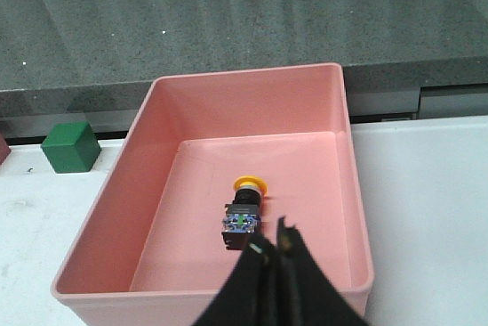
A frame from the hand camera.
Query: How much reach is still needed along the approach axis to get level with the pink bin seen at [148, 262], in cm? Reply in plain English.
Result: Approximately 28.8 cm.
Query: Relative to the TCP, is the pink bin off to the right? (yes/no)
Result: no
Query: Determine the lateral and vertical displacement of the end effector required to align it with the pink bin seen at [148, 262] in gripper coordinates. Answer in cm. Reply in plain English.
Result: It's 12.9 cm left and 20.4 cm down.
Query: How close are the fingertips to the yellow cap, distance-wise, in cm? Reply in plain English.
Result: roughly 37.6 cm
